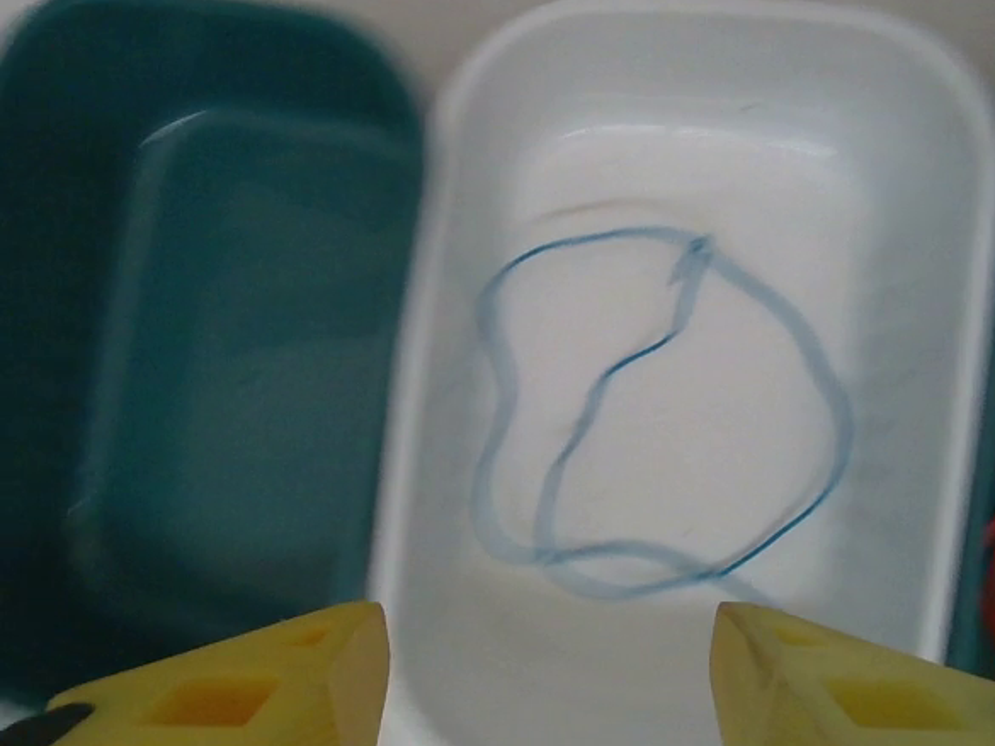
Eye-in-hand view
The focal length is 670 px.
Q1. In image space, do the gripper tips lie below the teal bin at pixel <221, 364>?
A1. yes

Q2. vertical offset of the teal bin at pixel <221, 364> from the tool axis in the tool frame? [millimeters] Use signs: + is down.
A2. 40

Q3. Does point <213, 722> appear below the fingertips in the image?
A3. yes

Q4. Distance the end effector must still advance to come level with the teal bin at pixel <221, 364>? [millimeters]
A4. 184

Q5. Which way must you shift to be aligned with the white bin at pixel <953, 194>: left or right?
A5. right

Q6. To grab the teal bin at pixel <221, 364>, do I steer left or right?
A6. left

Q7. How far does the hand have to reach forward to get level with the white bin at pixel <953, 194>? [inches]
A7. 5.2

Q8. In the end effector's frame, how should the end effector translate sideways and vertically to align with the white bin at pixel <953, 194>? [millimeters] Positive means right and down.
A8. (118, -38)

